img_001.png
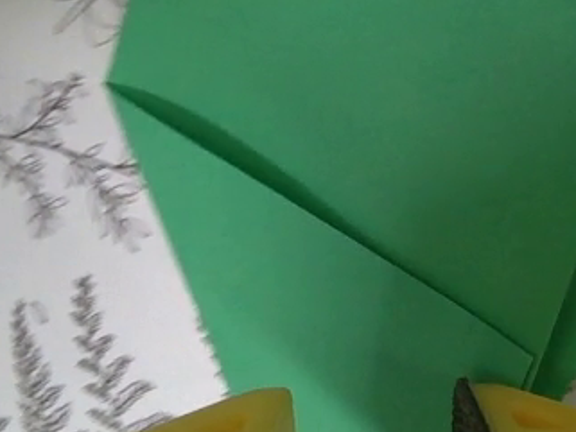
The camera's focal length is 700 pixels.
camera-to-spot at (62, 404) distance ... 16 cm
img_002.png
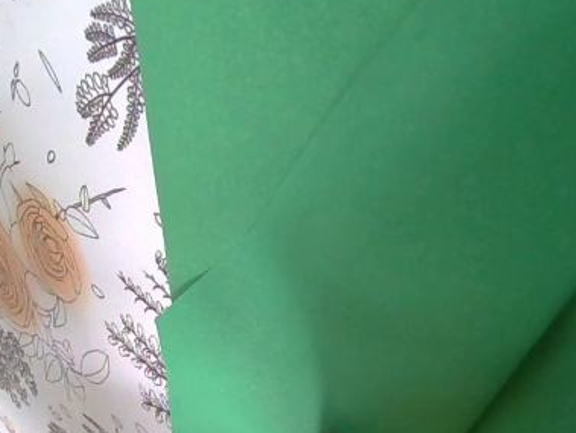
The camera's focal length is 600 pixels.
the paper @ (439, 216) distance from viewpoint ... 6 cm
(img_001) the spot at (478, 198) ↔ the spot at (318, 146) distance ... 3 cm
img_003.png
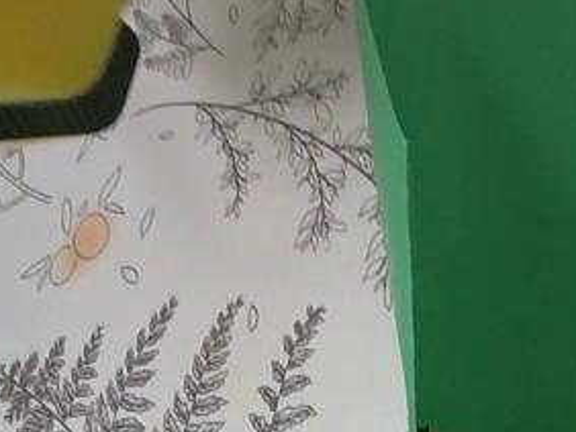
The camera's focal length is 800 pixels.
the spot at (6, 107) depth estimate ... 11 cm
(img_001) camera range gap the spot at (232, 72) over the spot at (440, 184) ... 2 cm
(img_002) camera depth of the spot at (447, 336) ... 7 cm
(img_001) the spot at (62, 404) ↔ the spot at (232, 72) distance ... 8 cm
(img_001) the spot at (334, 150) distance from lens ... 11 cm
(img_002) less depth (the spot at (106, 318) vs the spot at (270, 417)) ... The spot at (270, 417)
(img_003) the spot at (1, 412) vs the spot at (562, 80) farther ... The spot at (1, 412)
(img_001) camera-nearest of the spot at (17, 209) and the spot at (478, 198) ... The spot at (478, 198)
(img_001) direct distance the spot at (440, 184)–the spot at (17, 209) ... 10 cm
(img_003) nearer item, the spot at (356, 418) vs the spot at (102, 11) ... The spot at (102, 11)
